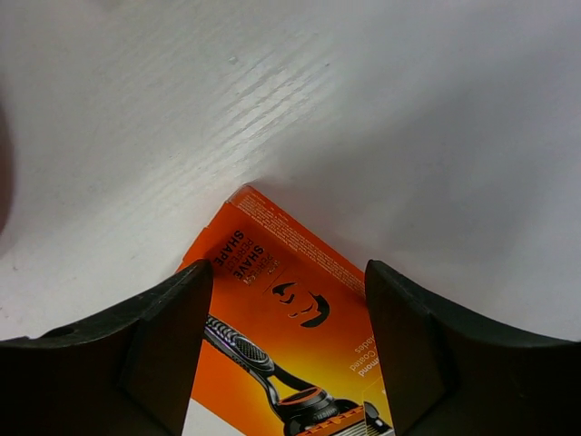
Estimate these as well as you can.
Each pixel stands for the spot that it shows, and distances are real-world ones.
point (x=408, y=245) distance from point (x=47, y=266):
19 cm
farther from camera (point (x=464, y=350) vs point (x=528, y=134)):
point (x=528, y=134)
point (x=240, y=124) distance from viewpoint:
15 cm
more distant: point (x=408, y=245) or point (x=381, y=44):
point (x=408, y=245)
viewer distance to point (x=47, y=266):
19 cm
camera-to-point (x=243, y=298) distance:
15 cm
